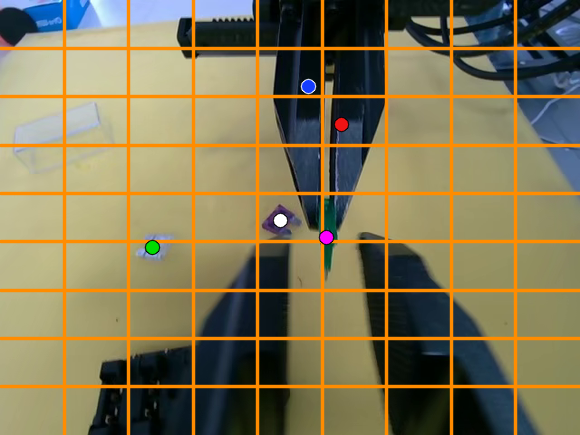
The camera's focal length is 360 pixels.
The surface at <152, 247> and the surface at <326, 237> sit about 15.1 cm from each other.
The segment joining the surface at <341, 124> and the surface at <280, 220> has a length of 12.4 cm.
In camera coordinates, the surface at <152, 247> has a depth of 21.8 cm.
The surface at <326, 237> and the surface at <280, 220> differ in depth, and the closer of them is the surface at <326, 237>.
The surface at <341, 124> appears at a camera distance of 10.3 cm.
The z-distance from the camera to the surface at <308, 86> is 10.8 cm.
